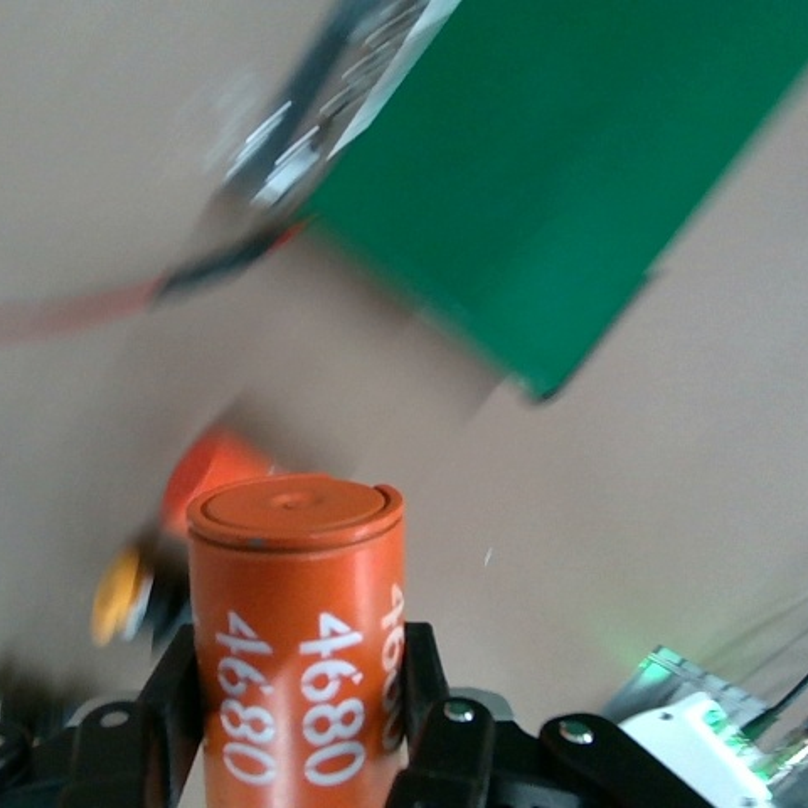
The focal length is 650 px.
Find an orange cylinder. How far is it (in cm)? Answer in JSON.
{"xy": [295, 554], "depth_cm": 11.4}
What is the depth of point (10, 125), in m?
0.263
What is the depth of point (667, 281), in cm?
39.0
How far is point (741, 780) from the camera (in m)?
0.512
